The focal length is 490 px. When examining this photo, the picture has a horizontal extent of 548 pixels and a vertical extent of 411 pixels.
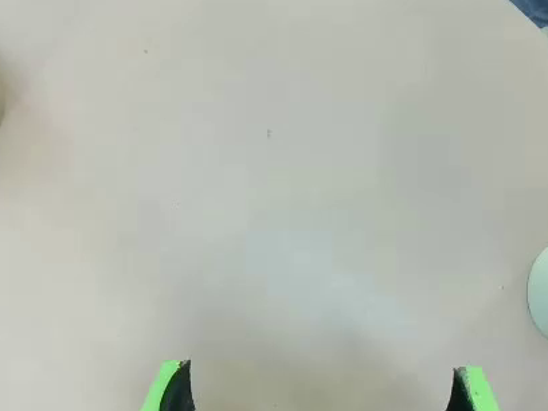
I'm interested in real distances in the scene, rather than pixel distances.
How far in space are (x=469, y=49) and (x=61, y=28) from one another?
0.271 meters

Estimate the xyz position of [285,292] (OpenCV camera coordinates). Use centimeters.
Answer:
(0.6, 4.7, 25.7)

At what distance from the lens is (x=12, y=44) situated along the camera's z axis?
27.1 centimetres

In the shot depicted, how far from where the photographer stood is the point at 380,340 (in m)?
0.256

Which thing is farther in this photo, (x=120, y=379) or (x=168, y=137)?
(x=168, y=137)

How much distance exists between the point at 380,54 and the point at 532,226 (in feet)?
0.483

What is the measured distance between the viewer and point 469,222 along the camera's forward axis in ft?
0.902

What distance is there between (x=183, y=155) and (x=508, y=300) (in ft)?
0.696

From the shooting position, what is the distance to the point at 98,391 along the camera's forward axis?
0.236m

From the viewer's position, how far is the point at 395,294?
262 millimetres

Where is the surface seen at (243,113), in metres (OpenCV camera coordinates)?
(-0.018, -0.053, 0.275)

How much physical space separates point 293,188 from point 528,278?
158mm

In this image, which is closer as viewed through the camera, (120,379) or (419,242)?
(120,379)

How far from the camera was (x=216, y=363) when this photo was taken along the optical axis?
246 millimetres

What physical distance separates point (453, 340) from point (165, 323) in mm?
163

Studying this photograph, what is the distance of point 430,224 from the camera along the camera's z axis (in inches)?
10.70

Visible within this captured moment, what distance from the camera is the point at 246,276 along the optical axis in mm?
257

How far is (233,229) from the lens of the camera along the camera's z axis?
0.856 ft

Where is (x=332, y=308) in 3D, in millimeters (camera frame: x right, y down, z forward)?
(32, 56, 257)

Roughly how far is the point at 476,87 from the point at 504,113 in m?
0.026
